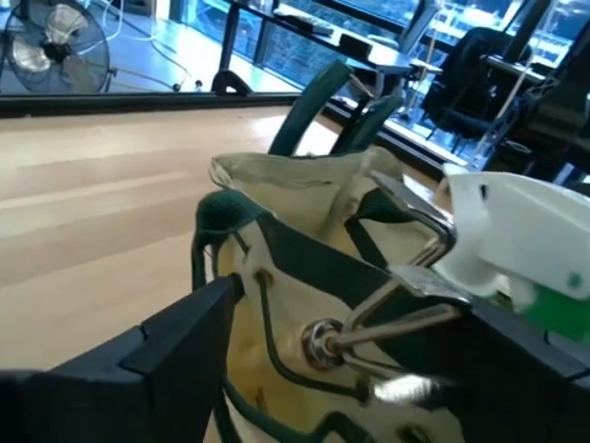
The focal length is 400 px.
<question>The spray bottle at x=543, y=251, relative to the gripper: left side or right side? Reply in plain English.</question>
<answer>Right.</answer>
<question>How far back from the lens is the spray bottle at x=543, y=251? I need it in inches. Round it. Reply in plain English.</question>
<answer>Estimated at 5 inches.</answer>
